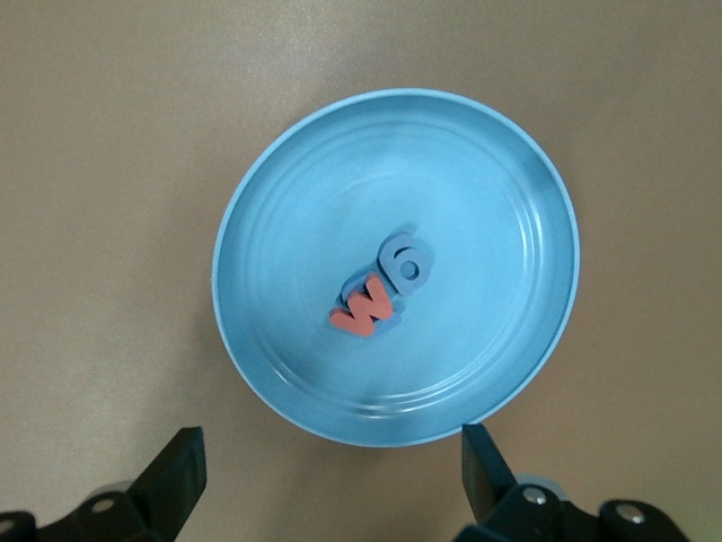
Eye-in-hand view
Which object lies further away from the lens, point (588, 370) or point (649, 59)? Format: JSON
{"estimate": "point (588, 370)"}
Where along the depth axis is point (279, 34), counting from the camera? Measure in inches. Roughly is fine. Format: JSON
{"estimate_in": 8}
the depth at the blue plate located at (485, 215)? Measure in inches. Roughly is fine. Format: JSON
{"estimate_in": 10}
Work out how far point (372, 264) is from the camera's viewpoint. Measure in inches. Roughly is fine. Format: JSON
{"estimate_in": 10}
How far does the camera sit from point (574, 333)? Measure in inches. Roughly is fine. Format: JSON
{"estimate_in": 11}
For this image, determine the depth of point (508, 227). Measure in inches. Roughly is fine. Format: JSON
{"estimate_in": 10}
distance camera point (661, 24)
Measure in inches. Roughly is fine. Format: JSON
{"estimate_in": 9}
